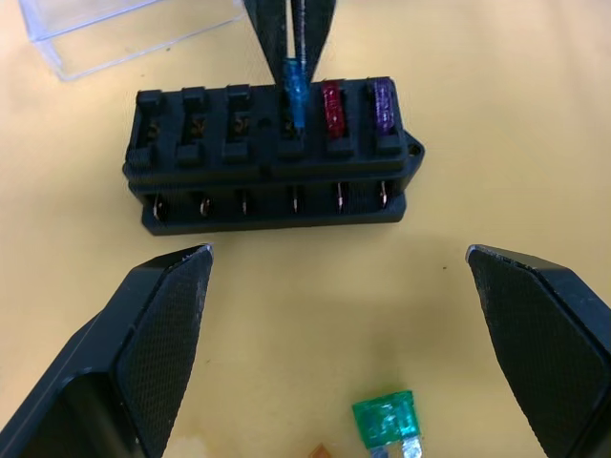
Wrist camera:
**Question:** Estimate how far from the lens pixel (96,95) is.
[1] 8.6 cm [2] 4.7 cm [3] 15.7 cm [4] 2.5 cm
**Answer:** 3

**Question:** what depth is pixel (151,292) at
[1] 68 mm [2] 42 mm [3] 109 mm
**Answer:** 1

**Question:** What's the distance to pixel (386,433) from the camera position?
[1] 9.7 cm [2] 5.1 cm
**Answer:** 1

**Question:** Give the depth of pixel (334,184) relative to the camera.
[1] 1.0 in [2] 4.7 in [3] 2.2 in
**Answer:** 2

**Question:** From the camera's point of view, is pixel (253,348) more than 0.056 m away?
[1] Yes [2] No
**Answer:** 1

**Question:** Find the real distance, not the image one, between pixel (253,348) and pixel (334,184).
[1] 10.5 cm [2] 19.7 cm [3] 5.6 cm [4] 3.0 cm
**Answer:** 3

